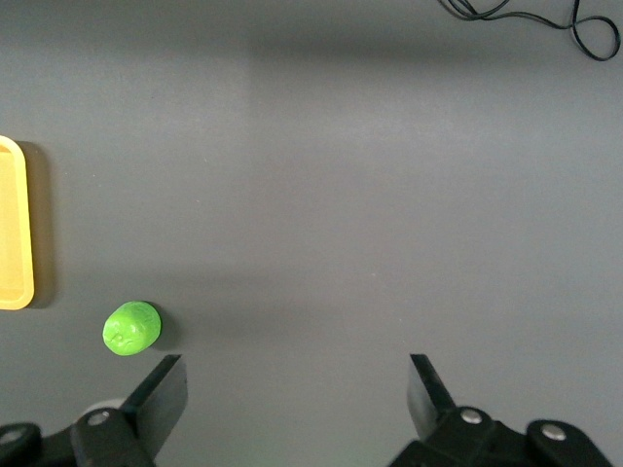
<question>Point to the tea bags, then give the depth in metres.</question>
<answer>no tea bags in this image</answer>
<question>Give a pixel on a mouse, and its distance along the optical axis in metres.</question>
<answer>not visible</answer>
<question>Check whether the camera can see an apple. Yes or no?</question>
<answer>yes</answer>
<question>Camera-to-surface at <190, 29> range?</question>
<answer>0.533 metres</answer>
